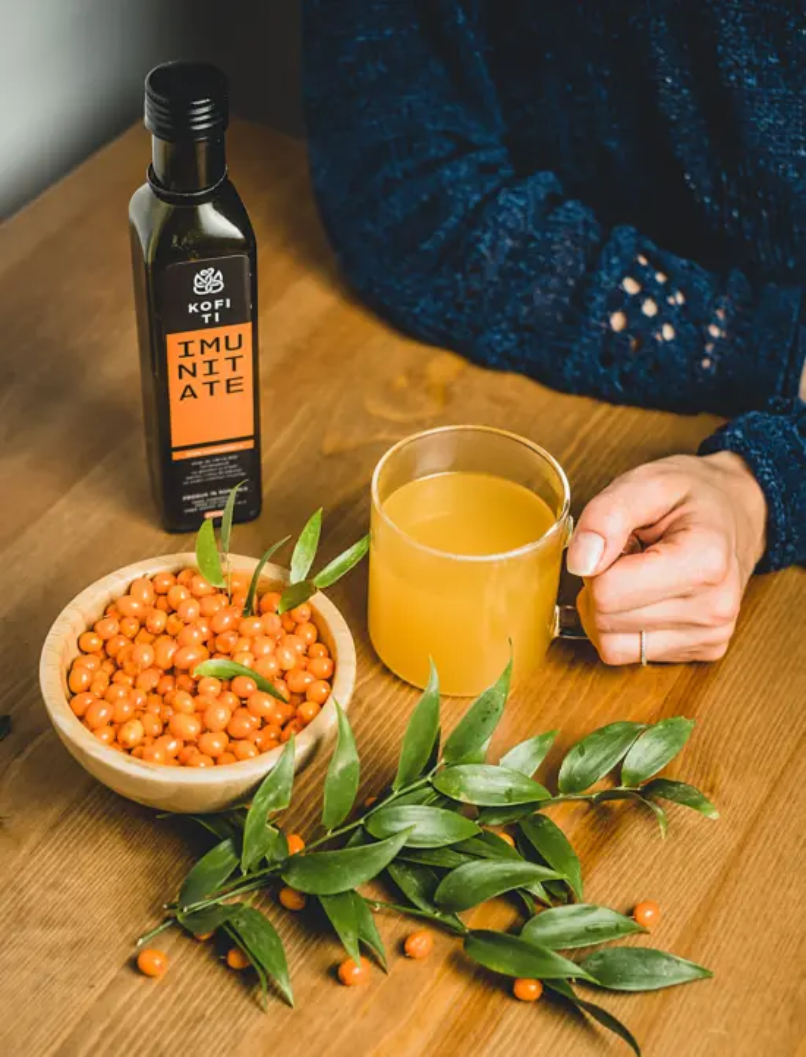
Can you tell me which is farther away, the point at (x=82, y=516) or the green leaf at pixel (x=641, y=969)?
The point at (x=82, y=516).
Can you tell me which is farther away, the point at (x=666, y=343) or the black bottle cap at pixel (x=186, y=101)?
The point at (x=666, y=343).
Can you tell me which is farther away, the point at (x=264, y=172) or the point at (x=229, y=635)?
The point at (x=264, y=172).
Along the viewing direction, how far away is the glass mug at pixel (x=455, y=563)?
I'd say 34.6 inches.
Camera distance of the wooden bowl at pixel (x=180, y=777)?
32.0 inches or so.
